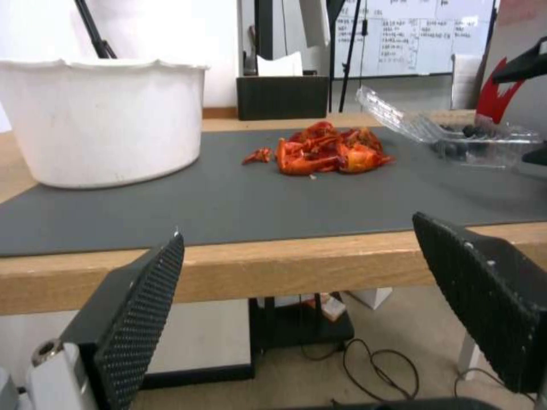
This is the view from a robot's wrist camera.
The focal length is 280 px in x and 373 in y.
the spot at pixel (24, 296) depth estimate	17 centimeters.
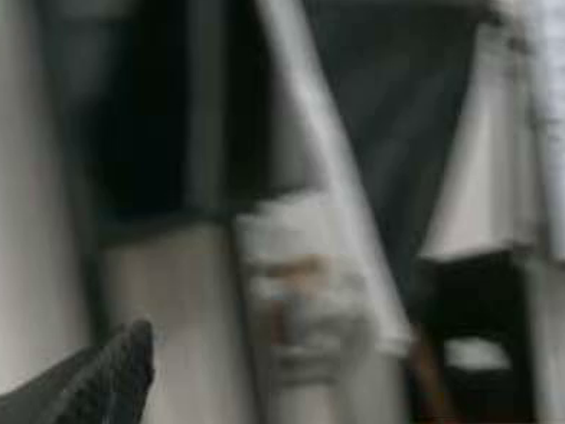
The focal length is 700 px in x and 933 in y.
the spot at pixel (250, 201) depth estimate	107 centimeters.
